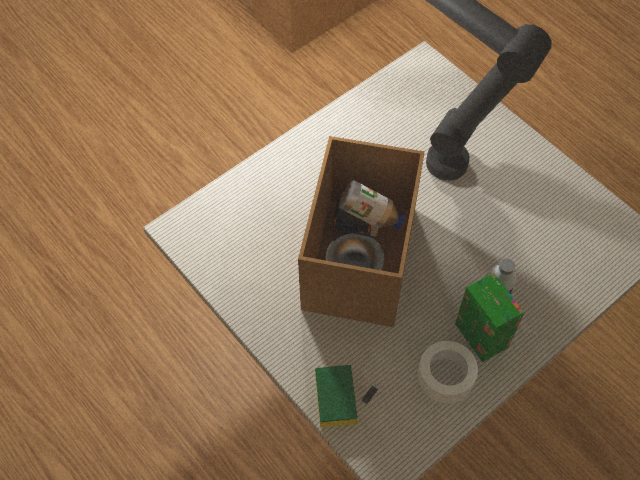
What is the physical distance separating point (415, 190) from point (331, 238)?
0.274 meters

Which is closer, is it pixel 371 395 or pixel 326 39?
pixel 371 395

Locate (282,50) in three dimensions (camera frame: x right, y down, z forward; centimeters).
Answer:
(-13.6, -68.6, 305.8)

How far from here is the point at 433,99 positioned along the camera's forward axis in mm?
2087

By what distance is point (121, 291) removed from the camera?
8.398ft

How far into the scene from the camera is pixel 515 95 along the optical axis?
2.944m

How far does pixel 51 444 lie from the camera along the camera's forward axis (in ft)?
7.609

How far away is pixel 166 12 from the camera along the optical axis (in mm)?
3159

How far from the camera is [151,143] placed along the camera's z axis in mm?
2846

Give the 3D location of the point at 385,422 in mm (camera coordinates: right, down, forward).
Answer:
(129, 360, 1667)

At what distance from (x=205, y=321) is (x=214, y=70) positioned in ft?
3.232

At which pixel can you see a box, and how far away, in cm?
(488, 317), 159.9 cm

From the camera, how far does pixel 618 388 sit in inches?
94.19

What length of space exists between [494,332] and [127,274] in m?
1.350

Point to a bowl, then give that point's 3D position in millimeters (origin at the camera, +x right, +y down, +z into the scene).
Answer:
(356,251), at (80, 25, 1858)

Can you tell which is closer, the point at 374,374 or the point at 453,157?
the point at 374,374

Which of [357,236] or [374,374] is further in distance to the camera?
[357,236]

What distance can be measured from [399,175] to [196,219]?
0.470 metres

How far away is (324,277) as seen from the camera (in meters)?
1.646
